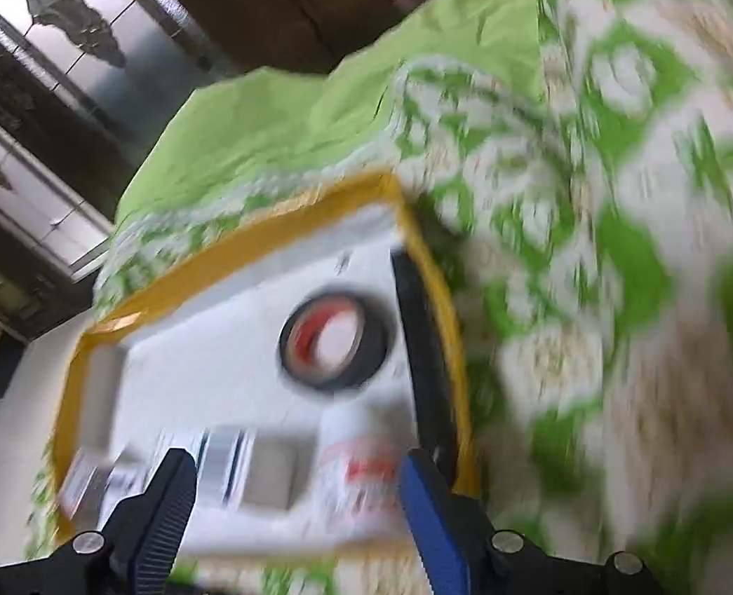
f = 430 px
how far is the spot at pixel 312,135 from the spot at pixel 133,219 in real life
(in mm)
Approx. 175 mm.
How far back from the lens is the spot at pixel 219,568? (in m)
Approx. 0.189 m.
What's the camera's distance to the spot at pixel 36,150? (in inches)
Approx. 42.9 in.
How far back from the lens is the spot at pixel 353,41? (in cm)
Approx. 88.8 cm.
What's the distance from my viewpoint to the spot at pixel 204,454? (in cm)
Approx. 19.6 cm.
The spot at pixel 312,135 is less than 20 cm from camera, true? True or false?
False.
